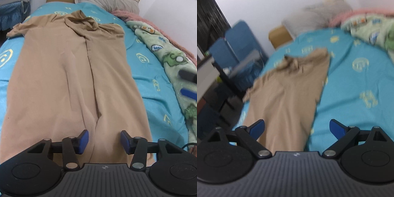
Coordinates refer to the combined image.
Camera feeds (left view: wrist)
Straight-line distance, the green cartoon blanket at [178, 65] to the tan shirt at [68, 79], in millimetres? A rough figure will do. Just the number.
551
Is the blue bed sheet at [148, 79] or point [162, 83] the nearer one?
blue bed sheet at [148, 79]
Give me the range from the camera to the tan shirt at [68, 79]. [millimetres] A rough figure will do. Just the number.
208
distance camera point [150, 76]
[millimetres] A rough figure will do. Just the number.
433
If you measured straight from the blue bed sheet at [148, 79] to point [150, 76] with a ruler, what would you get, in millimetres? A rough figure will do. Just the number.
96
